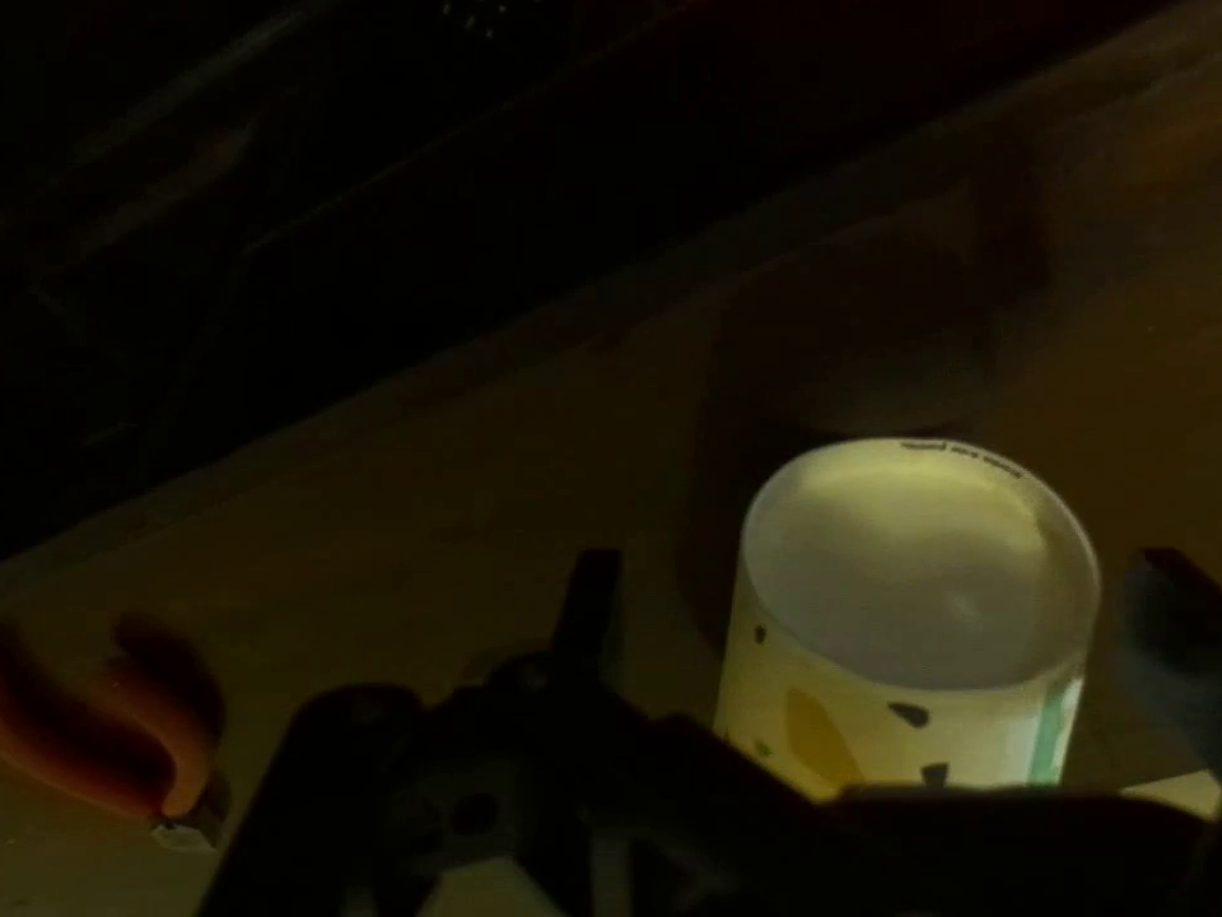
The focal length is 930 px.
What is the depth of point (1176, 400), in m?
0.18
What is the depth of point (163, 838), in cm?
28.8
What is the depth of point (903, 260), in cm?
14.6
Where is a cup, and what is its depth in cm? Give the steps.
Location: (919, 573)
Opposite edges: (732, 596), (1088, 649)
Apparent span = sqrt((1088 - 732)**2 + (649 - 596)**2) = 360 px
Actual span ~ 5.8 cm
Distance = focal length * actual span / apparent span = 930 * 5.8 / 360 = 15.0 cm
